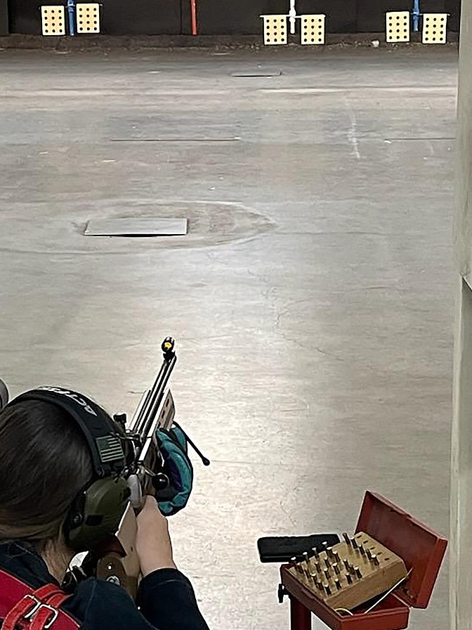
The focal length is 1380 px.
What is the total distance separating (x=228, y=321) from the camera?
19.8 ft

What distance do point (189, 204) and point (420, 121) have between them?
3.48 meters

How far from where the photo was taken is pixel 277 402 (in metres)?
4.99

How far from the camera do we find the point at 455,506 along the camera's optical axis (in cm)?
277

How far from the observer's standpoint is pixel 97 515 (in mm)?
1582

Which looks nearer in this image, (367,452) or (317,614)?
(317,614)

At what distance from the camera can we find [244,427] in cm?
471

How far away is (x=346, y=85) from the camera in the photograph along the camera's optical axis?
1381 cm

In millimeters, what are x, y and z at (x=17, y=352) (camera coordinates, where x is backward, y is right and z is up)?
(-5529, -880, -151)

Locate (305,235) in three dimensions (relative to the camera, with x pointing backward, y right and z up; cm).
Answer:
(-765, 39, 44)

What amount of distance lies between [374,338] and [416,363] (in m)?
0.36

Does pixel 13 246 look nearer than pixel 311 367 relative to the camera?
No

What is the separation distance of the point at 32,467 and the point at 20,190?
7.48m

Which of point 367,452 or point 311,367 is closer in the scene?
point 367,452

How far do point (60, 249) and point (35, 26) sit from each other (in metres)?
11.8

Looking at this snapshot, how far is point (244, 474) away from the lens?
14.1 feet

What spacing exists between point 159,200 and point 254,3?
1035 cm

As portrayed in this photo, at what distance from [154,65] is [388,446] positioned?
12.3 m

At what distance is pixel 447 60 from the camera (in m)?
16.1

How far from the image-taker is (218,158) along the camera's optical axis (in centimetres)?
991

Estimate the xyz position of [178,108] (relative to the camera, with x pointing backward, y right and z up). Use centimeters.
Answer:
(-1237, -51, 184)

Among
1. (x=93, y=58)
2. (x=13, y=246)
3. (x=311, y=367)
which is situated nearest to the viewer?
(x=311, y=367)

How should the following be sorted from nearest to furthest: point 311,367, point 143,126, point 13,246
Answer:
1. point 311,367
2. point 13,246
3. point 143,126
